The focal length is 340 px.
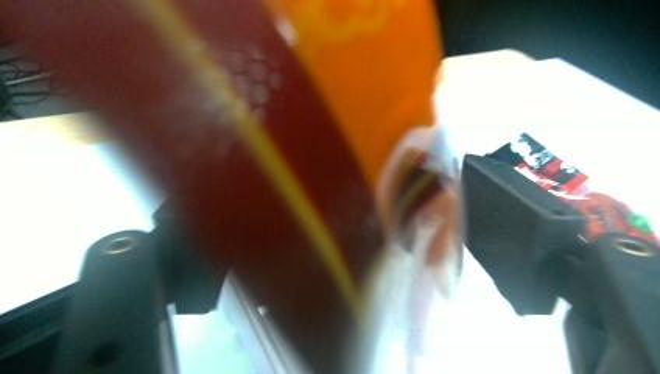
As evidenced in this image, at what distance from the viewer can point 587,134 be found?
39.7 cm

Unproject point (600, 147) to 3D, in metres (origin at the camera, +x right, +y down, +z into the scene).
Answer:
(0.309, -0.046, 0.383)

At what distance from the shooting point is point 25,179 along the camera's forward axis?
23.0 cm

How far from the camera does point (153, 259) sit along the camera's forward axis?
0.217 ft

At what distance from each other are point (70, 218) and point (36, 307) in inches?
7.56

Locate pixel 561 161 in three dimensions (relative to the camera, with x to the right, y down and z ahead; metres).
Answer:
(0.216, -0.024, 0.313)

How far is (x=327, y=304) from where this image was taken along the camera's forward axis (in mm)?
83

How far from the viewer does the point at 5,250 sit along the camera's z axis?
19.4 centimetres

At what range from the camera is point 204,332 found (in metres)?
0.18

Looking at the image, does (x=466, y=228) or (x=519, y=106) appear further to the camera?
(x=519, y=106)

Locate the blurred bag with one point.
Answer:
(312, 156)

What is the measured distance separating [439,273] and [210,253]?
2.41 inches

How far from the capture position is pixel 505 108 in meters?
0.41

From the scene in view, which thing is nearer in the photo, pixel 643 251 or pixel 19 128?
pixel 643 251

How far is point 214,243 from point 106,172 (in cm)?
22.2

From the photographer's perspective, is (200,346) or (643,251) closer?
(643,251)

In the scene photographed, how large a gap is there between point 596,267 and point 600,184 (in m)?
0.34

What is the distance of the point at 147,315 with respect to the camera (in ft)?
0.18
